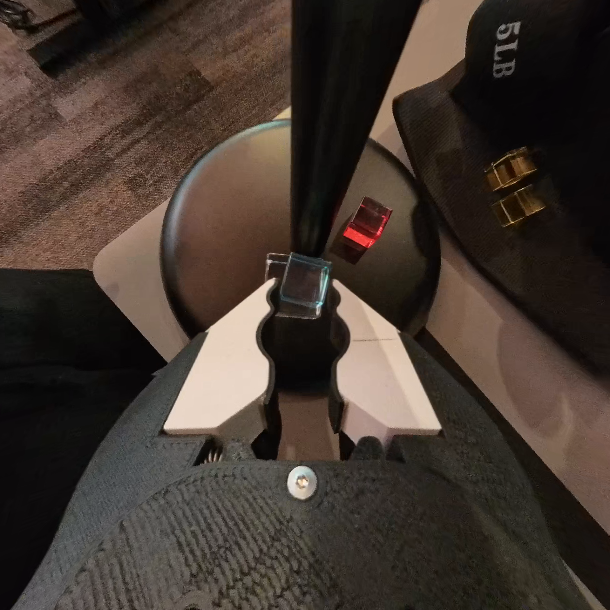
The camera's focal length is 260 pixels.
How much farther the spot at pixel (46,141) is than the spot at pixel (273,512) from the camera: 0.872 m.
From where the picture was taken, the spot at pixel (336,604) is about 0.037 m away.
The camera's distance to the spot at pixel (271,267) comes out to 0.162 m.
